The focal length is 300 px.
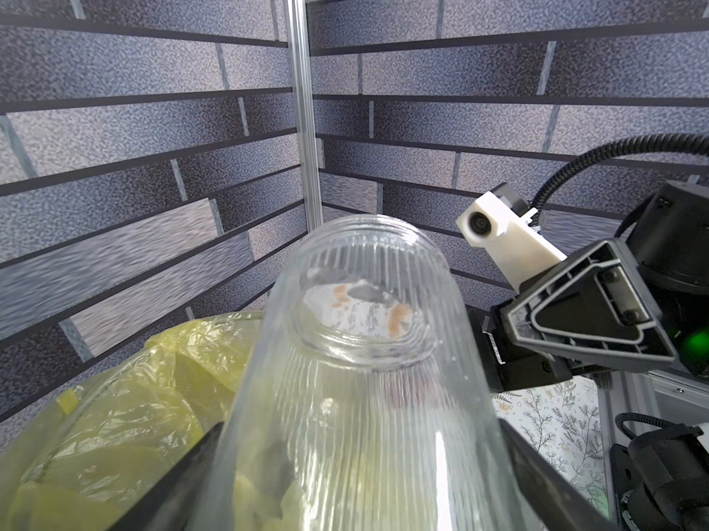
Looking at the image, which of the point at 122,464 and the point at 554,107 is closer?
the point at 122,464

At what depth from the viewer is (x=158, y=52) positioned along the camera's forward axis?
477 millimetres

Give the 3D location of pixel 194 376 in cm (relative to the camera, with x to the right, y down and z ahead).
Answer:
(-16.0, 10.4, 30.0)

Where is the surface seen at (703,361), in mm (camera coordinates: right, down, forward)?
(170, 44, 144)

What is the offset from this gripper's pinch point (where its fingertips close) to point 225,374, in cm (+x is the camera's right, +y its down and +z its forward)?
(-13.6, 5.7, 22.0)

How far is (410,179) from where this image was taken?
68.6 cm

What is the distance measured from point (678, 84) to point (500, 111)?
227 millimetres

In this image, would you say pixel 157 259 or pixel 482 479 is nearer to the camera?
pixel 482 479

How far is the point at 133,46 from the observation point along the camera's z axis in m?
0.45

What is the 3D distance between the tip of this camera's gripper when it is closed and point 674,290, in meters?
0.19

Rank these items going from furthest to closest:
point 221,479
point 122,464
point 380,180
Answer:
1. point 380,180
2. point 122,464
3. point 221,479

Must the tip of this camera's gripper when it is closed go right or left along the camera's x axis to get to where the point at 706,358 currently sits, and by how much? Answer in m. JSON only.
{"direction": "right", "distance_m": 0.170}

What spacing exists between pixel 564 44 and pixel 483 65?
0.12 meters

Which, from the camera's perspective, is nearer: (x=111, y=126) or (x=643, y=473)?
(x=643, y=473)

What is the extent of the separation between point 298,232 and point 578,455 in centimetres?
74.8

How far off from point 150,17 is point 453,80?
509 mm

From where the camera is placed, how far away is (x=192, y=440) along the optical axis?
10.66 inches

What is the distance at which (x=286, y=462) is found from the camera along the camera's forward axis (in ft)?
0.23

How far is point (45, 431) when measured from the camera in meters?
0.22

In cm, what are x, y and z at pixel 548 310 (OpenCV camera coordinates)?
(11.3, 2.5, 17.3)

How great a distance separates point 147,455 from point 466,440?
280 millimetres

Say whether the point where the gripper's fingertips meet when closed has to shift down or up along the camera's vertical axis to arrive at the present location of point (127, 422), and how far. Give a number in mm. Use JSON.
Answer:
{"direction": "down", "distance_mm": 71}

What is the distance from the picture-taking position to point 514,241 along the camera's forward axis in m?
0.23

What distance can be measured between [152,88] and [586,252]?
61.3cm

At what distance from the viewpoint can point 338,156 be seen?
766 mm

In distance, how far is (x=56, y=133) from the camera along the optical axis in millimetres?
401

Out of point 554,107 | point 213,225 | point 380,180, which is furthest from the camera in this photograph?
point 380,180
